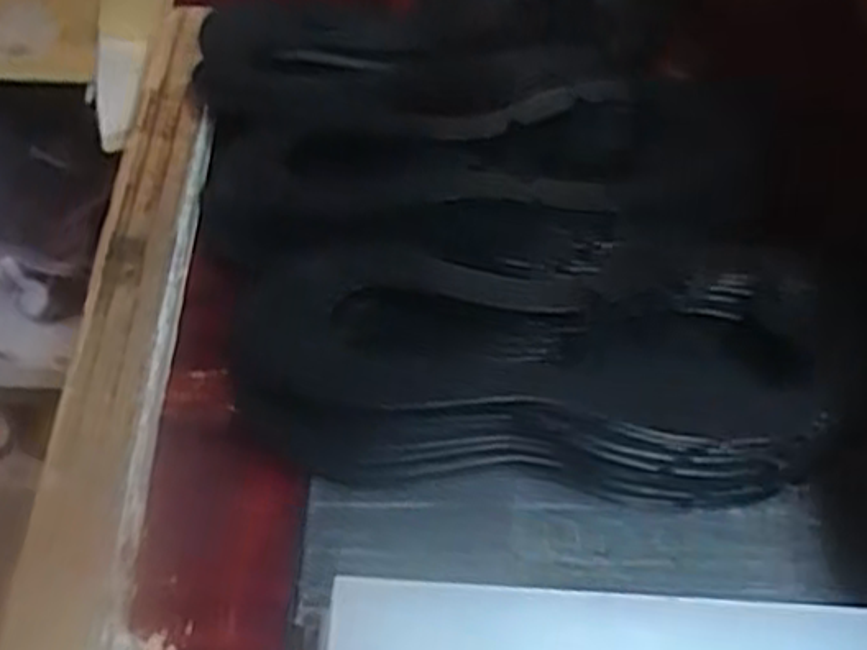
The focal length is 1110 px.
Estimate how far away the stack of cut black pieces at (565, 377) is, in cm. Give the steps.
Edge pixels: (234, 346), (827, 393)
Real size ~ 22.4 cm
Size in pixels = sqrt((827 - 234)**2 + (393 - 346)**2) = 595 px
Distance = focal length * real size / size in pixels = 1110 * 22.4 / 595 = 41.8 cm
